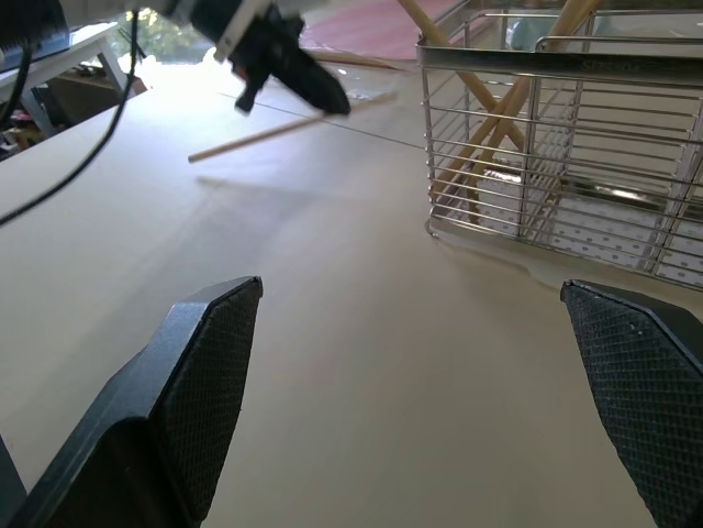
**Question:** Taking 0.4 meters as the threshold, is the surface at (456, 316) beyond it from the camera? Return a boolean.
**Answer:** False

**Question:** How far is the surface at (660, 276) from me, looking through this camera? Round it.
**Answer:** 0.25 meters

**Question:** camera to the surface at (20, 26) distance pls
Round it.
**Answer:** 0.25 meters

**Question:** What is the distance between the camera and the surface at (148, 295)? Round it.
**Answer:** 0.34 meters

**Question:** please estimate depth for the surface at (180, 171)
Round it.
**Answer:** 0.47 meters

**Question:** I want to know how far the surface at (282, 55) is from the surface at (20, 26). Round it.
**Answer:** 0.16 meters

